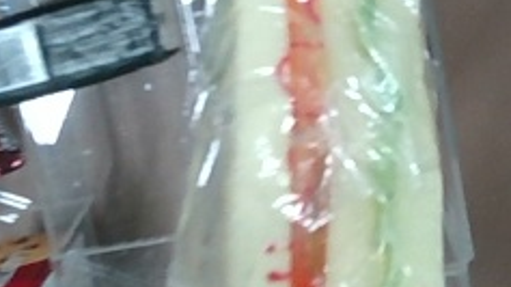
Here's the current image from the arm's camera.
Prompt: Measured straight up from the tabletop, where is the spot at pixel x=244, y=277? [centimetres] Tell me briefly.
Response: It's 24.5 cm up.

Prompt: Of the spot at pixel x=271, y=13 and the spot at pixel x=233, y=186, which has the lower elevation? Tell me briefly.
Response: It's the spot at pixel x=271, y=13.

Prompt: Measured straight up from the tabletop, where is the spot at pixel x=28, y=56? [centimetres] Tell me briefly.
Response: It's 13.9 cm up.

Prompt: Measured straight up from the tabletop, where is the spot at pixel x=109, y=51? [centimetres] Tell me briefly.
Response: It's 13.9 cm up.

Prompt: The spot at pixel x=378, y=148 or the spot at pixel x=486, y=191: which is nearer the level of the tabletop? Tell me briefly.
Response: It's the spot at pixel x=486, y=191.

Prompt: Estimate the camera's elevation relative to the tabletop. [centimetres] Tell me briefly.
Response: It's 39.5 cm up.

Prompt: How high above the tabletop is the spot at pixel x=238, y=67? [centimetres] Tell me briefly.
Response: It's 21.0 cm up.

